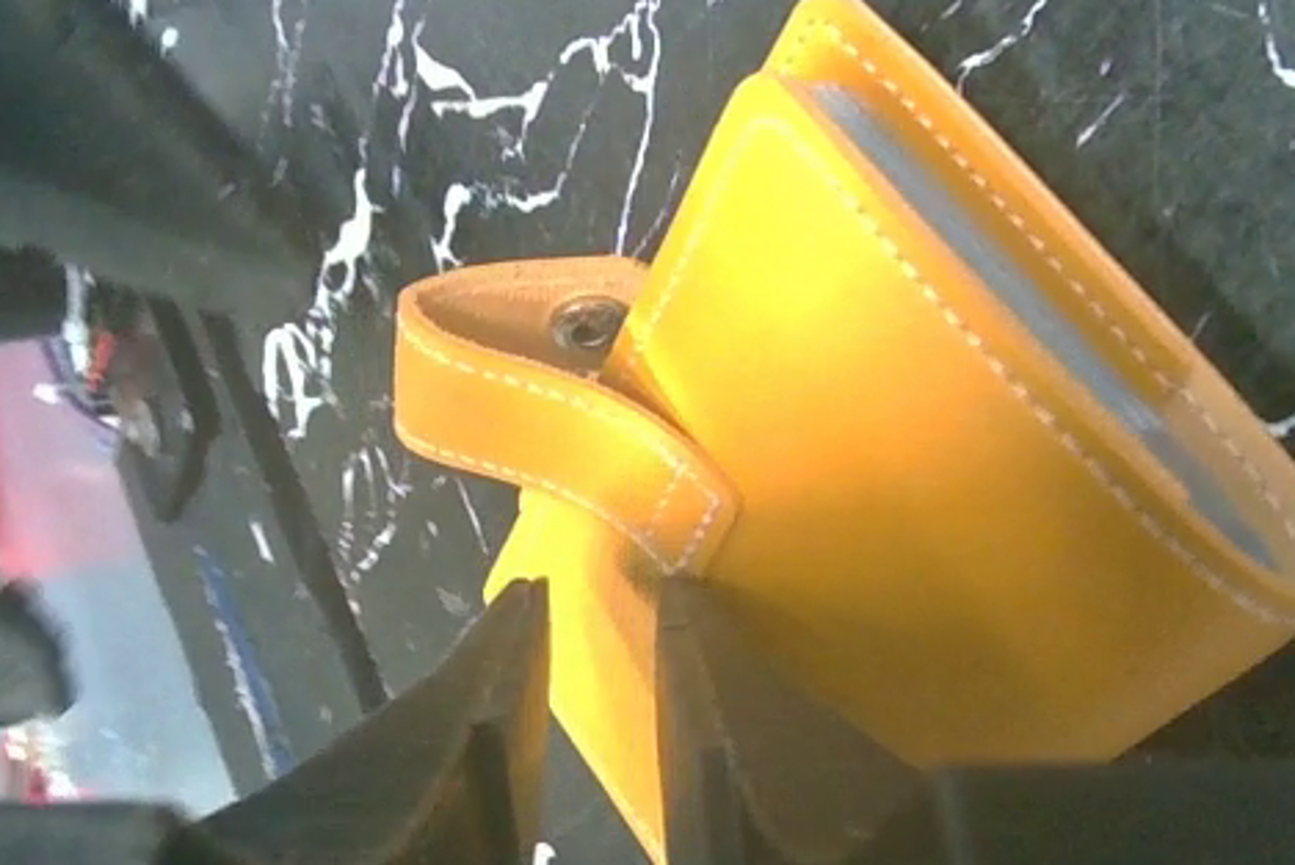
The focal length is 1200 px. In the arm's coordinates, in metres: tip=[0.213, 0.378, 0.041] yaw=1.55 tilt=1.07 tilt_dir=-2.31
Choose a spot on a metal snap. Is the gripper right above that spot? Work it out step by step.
Metal snap: pixel (586, 321)
Going straight down, the gripper lands at: (602, 599)
Error right in the image ≈ -0.007 m
Error up in the image ≈ 0.034 m
Image right, in the arm's axes = (cos(yaw), sin(yaw)) = (cos(1.55), sin(1.55)) = (0.021, 1.000)
Image up, in the arm's axes = (-sin(yaw), cos(yaw)) = (-1.000, 0.021)
Move = error right × image right + error up × image up = -0.007 × (0.021, 1.000) + 0.034 × (-1.000, 0.021) = (-0.034, -0.006) m
Target = tip + move = (0.213, 0.378) + (-0.034, -0.006) = (0.179, 0.372) m
Distance to move = √((-0.034)² + (-0.006)²) = 0.035 m
Lined up (within 0.02 m)? 0.035 ≥ 0.02, so no
